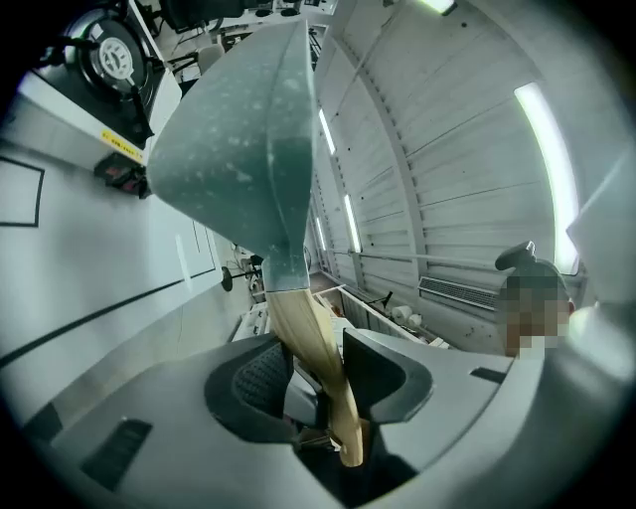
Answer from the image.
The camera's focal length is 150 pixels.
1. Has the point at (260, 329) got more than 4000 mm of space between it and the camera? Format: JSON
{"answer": false}
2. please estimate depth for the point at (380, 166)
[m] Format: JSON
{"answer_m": 2.262}
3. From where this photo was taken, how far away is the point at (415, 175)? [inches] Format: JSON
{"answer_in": 65.7}
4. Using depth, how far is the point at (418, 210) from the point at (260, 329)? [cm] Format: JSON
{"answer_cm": 263.6}
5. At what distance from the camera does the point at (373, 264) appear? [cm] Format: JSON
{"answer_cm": 334.3}
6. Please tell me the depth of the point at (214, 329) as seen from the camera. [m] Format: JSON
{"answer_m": 1.413}
